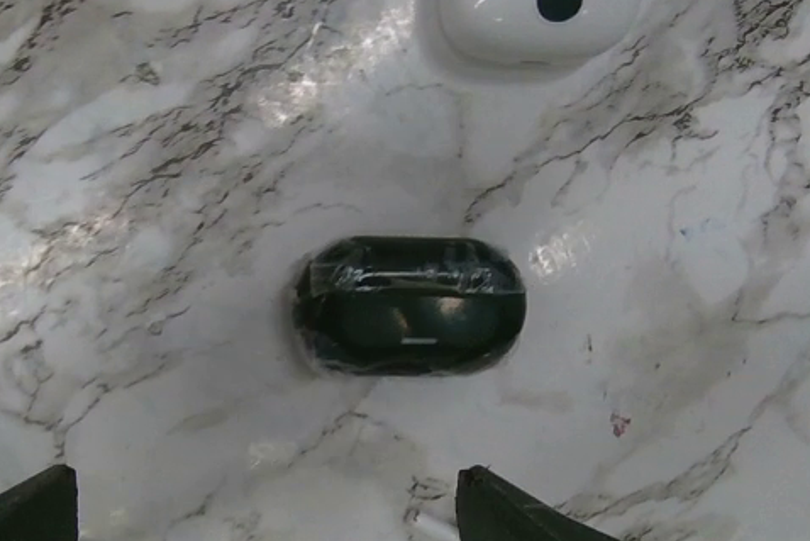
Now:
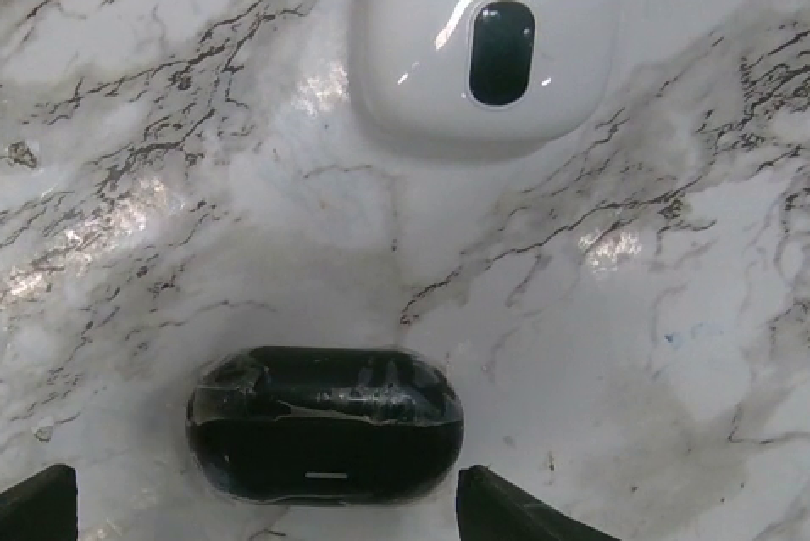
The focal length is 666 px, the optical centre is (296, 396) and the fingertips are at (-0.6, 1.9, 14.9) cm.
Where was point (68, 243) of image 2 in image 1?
[184, 152]
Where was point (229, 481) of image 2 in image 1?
[337, 349]
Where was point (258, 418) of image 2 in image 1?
[364, 289]
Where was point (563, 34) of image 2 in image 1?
out of view
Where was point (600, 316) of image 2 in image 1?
[627, 213]
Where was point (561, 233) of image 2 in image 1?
[595, 142]
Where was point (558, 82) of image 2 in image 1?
[602, 3]
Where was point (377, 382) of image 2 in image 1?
[460, 258]
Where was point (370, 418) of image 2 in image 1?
[456, 287]
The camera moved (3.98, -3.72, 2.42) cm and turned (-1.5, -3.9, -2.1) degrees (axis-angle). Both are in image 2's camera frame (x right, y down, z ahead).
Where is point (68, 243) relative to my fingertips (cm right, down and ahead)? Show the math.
Same point in image 1: (184, 152)
Lens distortion: small
Corrected for the turn = (184, 152) rotated by (1.5, 3.9, 2.1) degrees = (239, 131)
Shift in x = 239 − 68 = 171 px
Pixels from centre = 239 − 296 = -57 px
Depth = (focal length × move right − pixels from centre × move ahead) ÷ shift = (666 × 3.98 − (-57) × 2.42) ÷ 171 = (2650.68 − (-137.94)) ÷ 171 = 2788.62 ÷ 171 = 16.3 cm
Right of the camera = (x − centre x) × depth ÷ focal length = (68 − 296) × 16.3 ÷ 666 = -5.6 cm
Down from the camera = (y − centre y) × depth ÷ focal length = (243 − 396) × 16.3 ÷ 666 = -3.7 cm
Offset = (right, down, depth) − fingertips = (-5.6, -3.7, 16.3) − (-0.6, 1.9, 14.9) = (-5.0, -5.6, 1.4) cm
Would closing now pinch that exact spot? no
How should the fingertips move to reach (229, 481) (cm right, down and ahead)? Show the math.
Same point in image 1: (337, 349)
Lens distortion: small
Corrected for the turn = (337, 349) rotated by (1.5, 3.9, 2.1) degrees = (385, 333)
Shift in x = 385 − 229 = 156 px
Pixels from centre = 385 − 296 = 89 px
Depth = (focal length × move right − pixels from centre × move ahead) ÷ shift = (666 × 3.98 − 89 × 2.42) ÷ 156 = (2650.68 − 215.38) ÷ 156 = 2435.3 ÷ 156 = 15.6 cm
Right of the camera = (x − centre x) × depth ÷ focal length = (229 − 296) × 15.6 ÷ 666 = -1.6 cm
Down from the camera = (y − centre y) × depth ÷ focal length = (481 − 396) × 15.6 ÷ 666 = 2.0 cm
Offset = (right, down, depth) − fingertips = (-1.6, 2.0, 15.6) − (-0.6, 1.9, 14.9) = (-1.0, 0.1, 0.7) cm
Would closing now pinch that exact spot? yes
